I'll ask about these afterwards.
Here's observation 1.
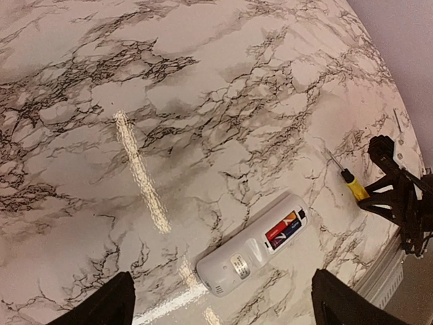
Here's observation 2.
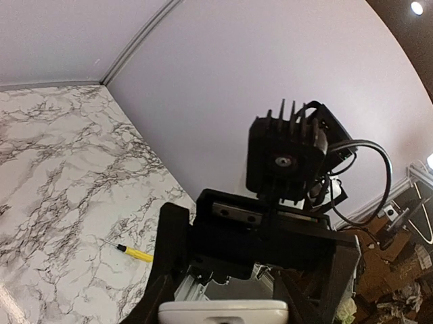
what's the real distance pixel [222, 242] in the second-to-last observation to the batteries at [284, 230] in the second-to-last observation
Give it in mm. 66 millimetres
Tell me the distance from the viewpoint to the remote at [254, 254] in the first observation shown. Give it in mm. 210 millimetres
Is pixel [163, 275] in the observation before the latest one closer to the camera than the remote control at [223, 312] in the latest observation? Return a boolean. false
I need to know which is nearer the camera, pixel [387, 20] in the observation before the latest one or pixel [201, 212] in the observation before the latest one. pixel [201, 212] in the observation before the latest one
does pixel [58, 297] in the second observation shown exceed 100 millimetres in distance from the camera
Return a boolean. true
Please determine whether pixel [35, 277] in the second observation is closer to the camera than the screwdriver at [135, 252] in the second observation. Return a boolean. true
